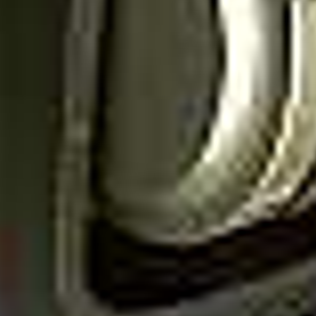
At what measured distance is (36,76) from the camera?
0.674ft

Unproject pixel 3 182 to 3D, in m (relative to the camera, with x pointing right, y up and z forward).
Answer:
(-0.048, -0.008, 0.222)

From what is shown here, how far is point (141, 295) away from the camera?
0.862 ft

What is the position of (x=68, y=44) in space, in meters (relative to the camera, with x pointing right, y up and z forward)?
(-0.025, 0.031, 0.197)

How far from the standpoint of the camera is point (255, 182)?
18.6 cm

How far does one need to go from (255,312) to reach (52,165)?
0.516ft

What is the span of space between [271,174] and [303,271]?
0.437 feet

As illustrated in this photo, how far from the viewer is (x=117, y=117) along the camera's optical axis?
0.693 feet

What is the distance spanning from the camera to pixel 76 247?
22.5cm

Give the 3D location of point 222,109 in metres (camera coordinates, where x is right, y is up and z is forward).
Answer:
(0.015, 0.012, 0.178)

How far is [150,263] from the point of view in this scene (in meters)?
0.282

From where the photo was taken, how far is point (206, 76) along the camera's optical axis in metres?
0.181

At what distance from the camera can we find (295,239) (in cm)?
32.0

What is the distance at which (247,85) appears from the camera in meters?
0.175
